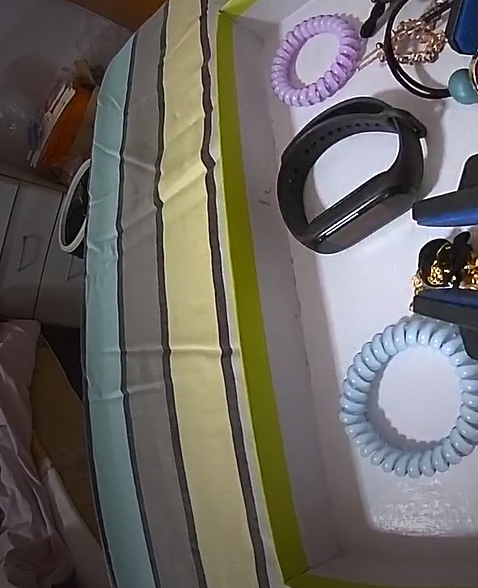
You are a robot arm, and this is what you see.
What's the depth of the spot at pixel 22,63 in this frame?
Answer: Approximately 1.308 meters
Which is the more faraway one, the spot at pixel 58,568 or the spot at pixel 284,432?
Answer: The spot at pixel 58,568
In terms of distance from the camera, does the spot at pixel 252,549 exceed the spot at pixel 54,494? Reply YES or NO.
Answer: NO
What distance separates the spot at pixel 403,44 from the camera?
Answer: Approximately 0.155 meters
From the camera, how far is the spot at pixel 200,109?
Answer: Approximately 0.274 meters
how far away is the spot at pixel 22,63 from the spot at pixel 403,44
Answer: Approximately 1.593 meters
